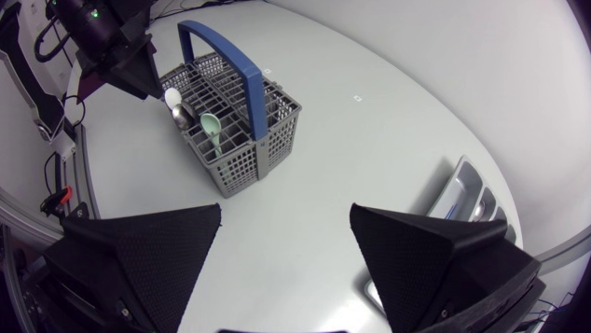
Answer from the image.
Prompt: Estimate the camera's range to the spot at [240, 47]. (in centimeters) Round it.
Response: 55

Prompt: Estimate, in the real 3D scene, the distance from the basket at pixel [232, 130] to the spot at [424, 47]. (in centimeters) Round it.
Response: 61

Prompt: Estimate the distance between the camera and the basket at pixel [232, 130]. (in centimeters) Round it.
Response: 26

